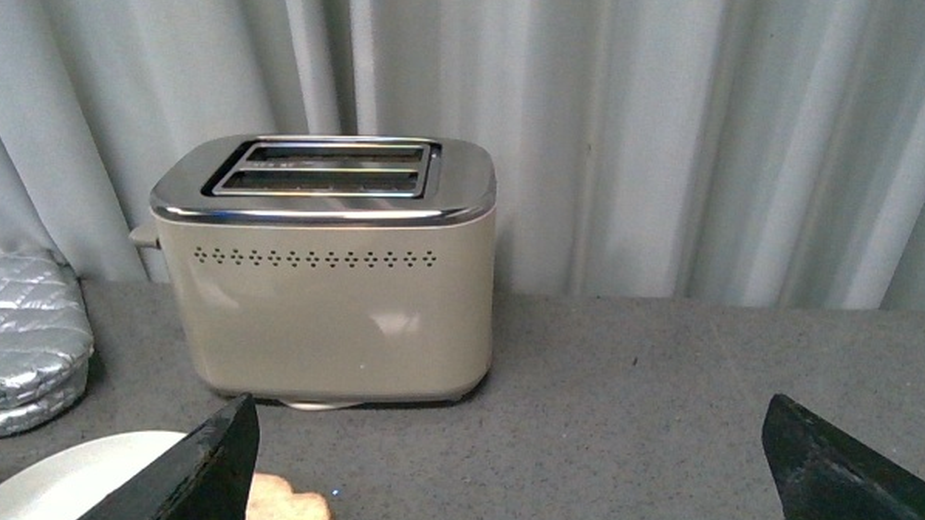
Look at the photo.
To push the plate at 50,496 off the farther of the photo's left and right edges, which side of it do I poke, left or right?
left

Are both of these false from the camera's view: 'the toaster is right of the gripper' and 'the gripper is left of the toaster'?
yes

Would you need to add to the plate at 50,496's x-coordinate to reach the centre's x?
yes

